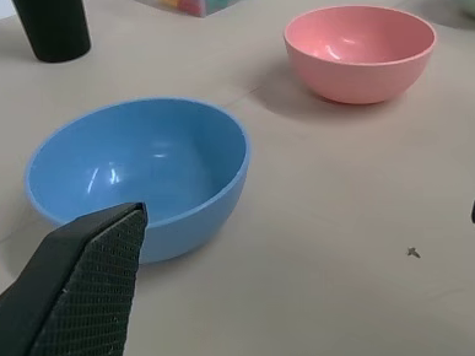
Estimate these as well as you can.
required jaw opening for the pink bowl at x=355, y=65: 11.2 centimeters
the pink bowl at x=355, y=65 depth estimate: 37.1 centimeters
